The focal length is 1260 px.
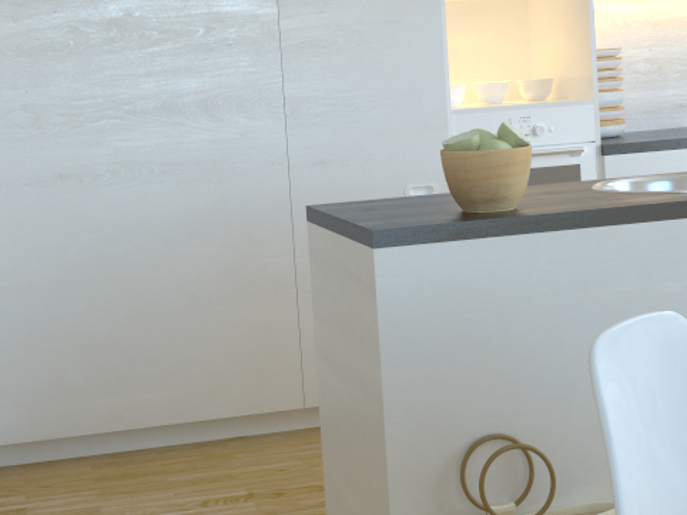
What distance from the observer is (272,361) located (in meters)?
4.50

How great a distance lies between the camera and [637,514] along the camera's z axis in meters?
1.76

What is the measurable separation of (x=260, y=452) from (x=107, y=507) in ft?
2.14

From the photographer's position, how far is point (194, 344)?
4.42m

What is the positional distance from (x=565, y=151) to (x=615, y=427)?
119 inches

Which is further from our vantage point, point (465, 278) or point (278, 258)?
point (278, 258)

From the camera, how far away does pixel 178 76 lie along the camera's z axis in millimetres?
4289

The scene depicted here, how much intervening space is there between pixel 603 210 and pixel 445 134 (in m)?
1.83

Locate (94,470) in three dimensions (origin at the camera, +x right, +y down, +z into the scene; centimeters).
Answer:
(-84, 72, 430)

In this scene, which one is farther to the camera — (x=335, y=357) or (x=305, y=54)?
(x=305, y=54)

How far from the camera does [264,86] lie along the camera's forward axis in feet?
14.3

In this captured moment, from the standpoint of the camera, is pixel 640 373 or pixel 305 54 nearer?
pixel 640 373

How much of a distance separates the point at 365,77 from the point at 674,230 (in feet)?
6.05

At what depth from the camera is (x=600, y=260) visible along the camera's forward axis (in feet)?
9.17

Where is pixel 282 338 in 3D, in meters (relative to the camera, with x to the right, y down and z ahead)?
(-0.22, 0.29, 4.50)

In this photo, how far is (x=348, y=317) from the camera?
292cm

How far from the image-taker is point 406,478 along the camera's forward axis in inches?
108

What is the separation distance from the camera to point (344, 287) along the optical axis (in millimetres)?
2929

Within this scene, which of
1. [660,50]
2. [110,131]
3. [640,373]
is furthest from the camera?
[660,50]

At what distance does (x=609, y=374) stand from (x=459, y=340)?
95cm

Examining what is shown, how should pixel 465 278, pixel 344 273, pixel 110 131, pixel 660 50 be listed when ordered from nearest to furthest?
pixel 465 278, pixel 344 273, pixel 110 131, pixel 660 50

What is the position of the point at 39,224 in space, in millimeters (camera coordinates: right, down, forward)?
(-1030, -110, 4227)

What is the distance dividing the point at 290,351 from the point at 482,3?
1694 millimetres
